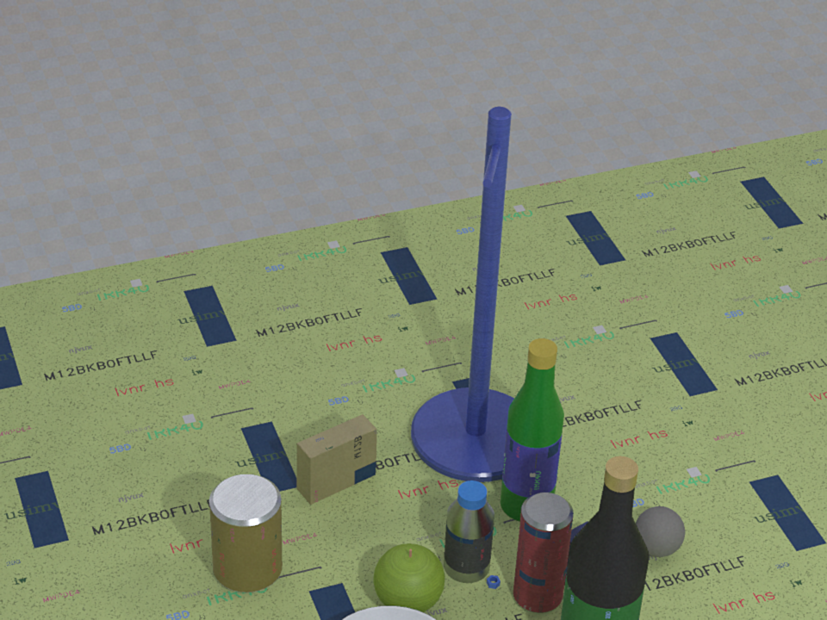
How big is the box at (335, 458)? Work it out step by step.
Real span ≈ 9.5 cm
Opposite edges: (297, 476), (376, 441)
Span in pixels = √((376 - 297)² + (476 - 441)²) = 86 px
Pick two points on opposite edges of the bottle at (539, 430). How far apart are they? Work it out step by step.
Real span ≈ 5.9 cm
Opposite edges: (506, 427), (562, 433)
Span in pixels = √((562 - 506)² + (433 - 427)²) = 56 px
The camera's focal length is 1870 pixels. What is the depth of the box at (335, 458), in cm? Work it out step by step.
Distance = focal length · real span / span in pixels = 1870 · 9.5 / 86 = 206.6 cm
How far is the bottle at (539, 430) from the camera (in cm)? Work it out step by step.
Distance = focal length · real span / span in pixels = 1870 · 5.9 / 56 = 197.0 cm
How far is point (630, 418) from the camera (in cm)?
220.2
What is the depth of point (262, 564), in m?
1.949
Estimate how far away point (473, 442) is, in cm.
214.1
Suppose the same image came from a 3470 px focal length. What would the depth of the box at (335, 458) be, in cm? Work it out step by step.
Distance = focal length · real span / span in pixels = 3470 · 9.5 / 86 = 383.3 cm
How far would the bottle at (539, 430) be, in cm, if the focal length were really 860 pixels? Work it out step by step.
Distance = focal length · real span / span in pixels = 860 · 5.9 / 56 = 90.6 cm
